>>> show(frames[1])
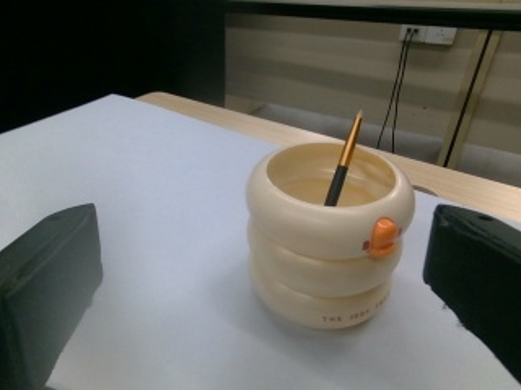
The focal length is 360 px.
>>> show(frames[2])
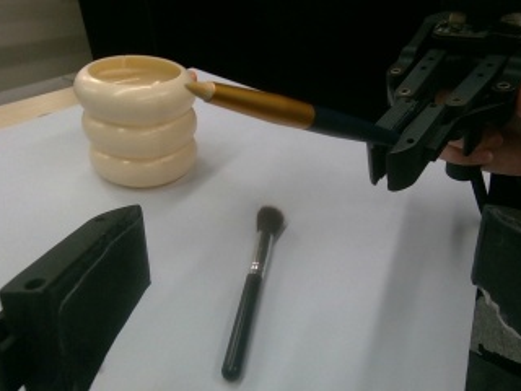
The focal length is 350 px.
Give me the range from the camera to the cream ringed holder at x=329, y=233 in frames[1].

7.4 inches

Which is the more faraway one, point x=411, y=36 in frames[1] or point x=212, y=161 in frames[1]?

point x=411, y=36 in frames[1]

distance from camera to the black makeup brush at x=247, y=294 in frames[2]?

9.6 inches

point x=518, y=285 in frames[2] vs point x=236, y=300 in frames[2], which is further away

point x=236, y=300 in frames[2]

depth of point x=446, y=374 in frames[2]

8.7 inches

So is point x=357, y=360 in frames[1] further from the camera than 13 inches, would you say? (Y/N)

N

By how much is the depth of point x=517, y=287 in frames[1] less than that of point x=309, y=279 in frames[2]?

7.9 inches

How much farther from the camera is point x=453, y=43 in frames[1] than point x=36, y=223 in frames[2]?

38.0 inches

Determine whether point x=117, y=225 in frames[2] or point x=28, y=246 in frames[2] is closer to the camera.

point x=117, y=225 in frames[2]

